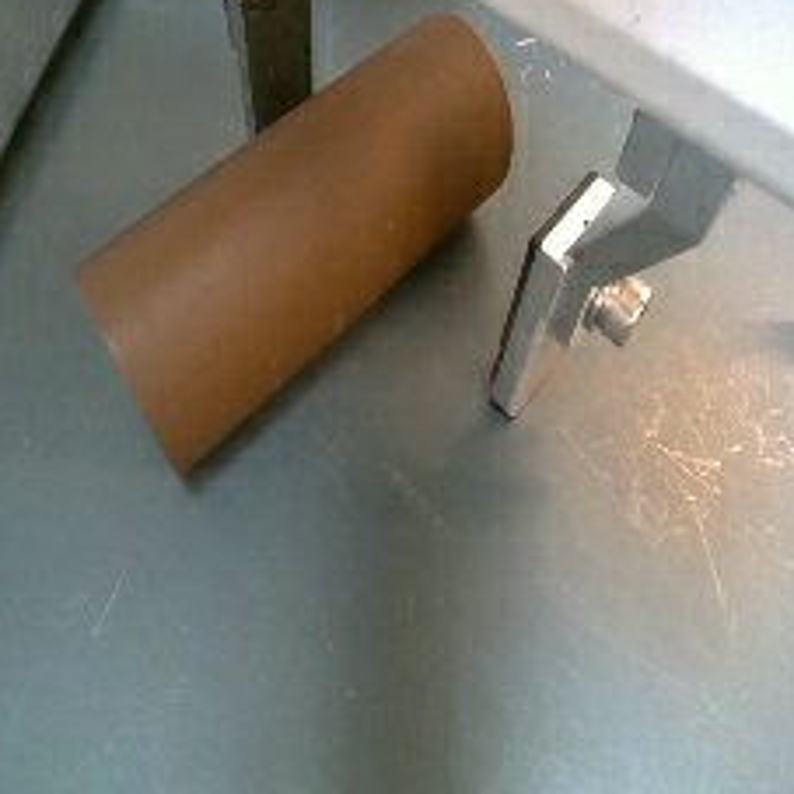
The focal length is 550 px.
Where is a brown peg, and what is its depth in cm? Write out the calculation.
Location: (306, 239)
Edge pixels: (125, 373), (505, 88)
Size in the image = √((505 − 125)² + (373 − 88)²) = 475 px
Actual size ≈ 9.9 cm
Distance from the camera = focal length × actual size / size in the image = 550 × 9.9 / 475 = 11.5 cm
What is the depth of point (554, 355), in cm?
12.7
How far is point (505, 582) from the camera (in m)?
0.113
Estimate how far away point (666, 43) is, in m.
0.058
